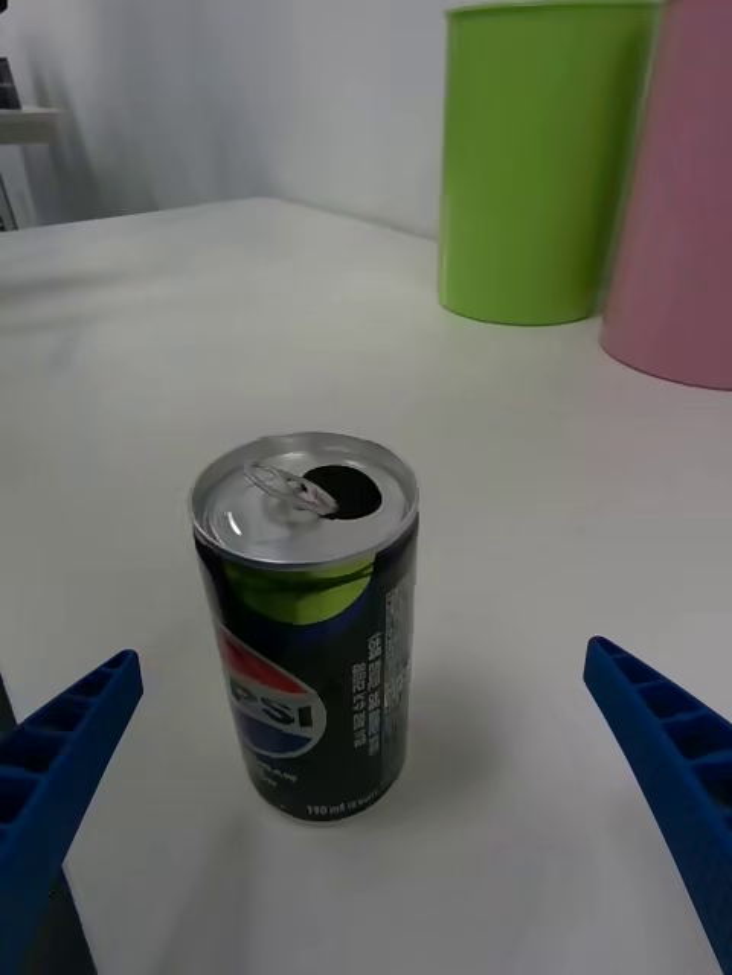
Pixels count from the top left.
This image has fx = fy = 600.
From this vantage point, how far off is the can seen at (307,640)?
Estimated at 12.6 cm.
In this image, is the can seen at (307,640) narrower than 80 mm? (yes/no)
yes
